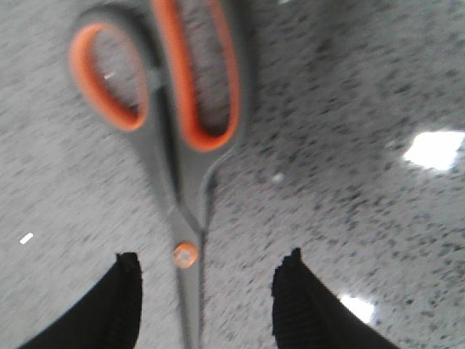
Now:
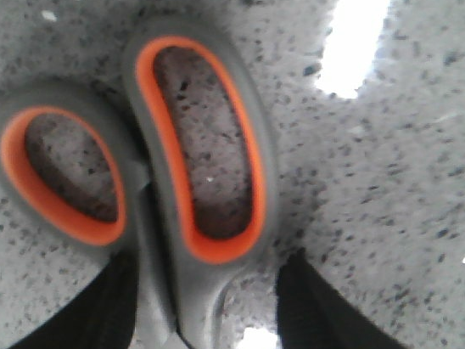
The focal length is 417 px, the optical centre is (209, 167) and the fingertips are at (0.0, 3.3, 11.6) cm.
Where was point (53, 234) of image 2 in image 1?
[105, 125]
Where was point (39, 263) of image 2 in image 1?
[96, 146]
